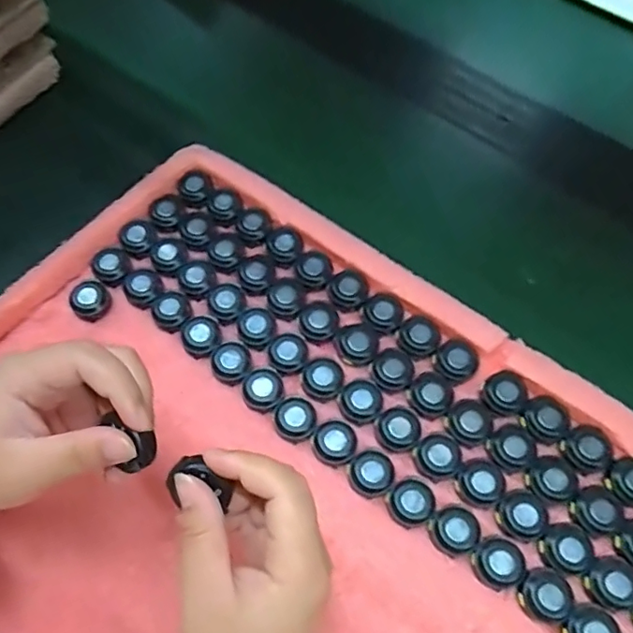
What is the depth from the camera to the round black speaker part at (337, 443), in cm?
36.1
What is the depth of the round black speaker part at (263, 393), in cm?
37.6
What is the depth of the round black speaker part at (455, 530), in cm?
34.1
